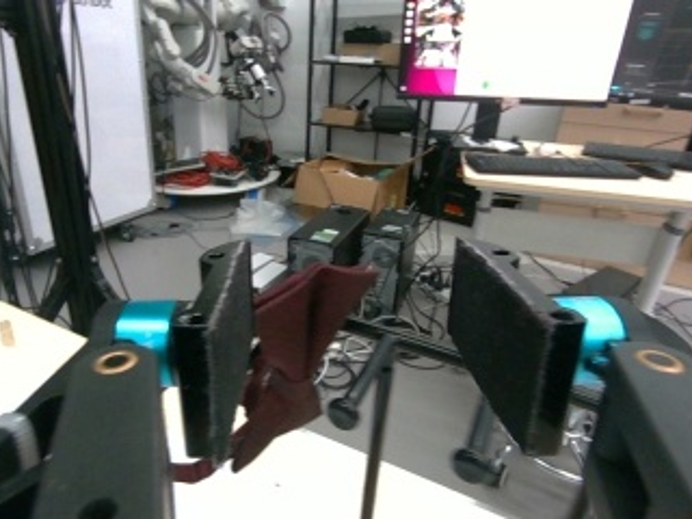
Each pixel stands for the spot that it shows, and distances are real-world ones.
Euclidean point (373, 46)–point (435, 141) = 70 centimetres
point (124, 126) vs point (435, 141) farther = Point (435, 141)
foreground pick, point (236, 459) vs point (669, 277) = Point (236, 459)
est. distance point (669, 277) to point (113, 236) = 264 centimetres
